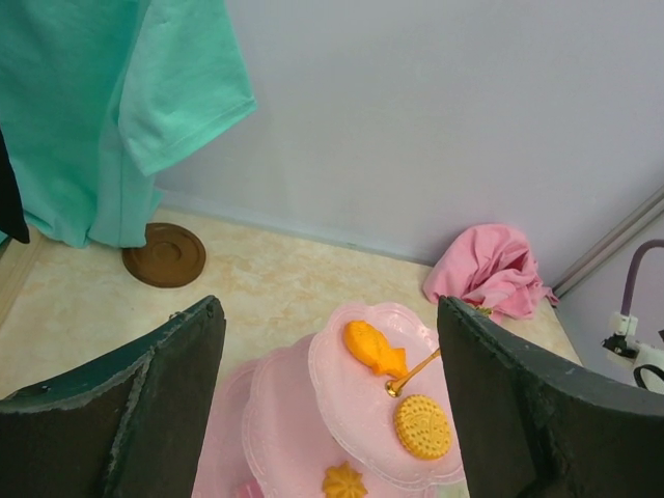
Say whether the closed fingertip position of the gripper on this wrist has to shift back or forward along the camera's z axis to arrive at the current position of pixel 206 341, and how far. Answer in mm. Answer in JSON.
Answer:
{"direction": "back", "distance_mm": 22}

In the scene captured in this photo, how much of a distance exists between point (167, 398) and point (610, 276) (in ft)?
3.22

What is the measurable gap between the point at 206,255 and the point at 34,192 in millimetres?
224

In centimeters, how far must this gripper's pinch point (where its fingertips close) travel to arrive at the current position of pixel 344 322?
22.9

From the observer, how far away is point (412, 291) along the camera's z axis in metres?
0.78

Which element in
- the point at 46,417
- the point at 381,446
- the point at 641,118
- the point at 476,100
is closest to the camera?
the point at 46,417

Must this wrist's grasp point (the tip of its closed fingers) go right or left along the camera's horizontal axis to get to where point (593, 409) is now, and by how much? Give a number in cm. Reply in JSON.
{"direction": "right", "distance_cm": 3.7}

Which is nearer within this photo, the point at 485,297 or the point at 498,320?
the point at 485,297

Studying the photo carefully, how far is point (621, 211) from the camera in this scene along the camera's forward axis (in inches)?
33.25

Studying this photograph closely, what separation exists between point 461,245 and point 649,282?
0.36m

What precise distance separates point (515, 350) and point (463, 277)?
2.285 feet

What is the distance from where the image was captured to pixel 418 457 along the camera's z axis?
1.064 feet

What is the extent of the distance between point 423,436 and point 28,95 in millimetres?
474

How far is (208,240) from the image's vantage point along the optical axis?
0.67 m

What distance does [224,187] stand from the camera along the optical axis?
27.93 inches

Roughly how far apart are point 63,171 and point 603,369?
0.96m

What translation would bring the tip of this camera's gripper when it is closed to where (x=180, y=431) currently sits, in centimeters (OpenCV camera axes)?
(-3.5, 2.4, -4.4)

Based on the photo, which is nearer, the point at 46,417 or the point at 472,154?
the point at 46,417

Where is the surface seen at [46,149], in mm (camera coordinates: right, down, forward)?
(-314, -109, 487)

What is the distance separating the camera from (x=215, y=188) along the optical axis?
27.93 inches

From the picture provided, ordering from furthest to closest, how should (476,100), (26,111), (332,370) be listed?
(476,100) → (26,111) → (332,370)

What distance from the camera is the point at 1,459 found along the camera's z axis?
0.05m

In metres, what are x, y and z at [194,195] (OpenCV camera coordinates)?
(-0.219, -0.085, 0.711)

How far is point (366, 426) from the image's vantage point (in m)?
0.33

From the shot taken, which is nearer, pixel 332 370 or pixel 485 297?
pixel 332 370

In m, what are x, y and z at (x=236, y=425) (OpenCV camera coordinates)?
(-0.107, 0.198, 0.498)

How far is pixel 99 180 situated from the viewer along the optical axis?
47.0 centimetres
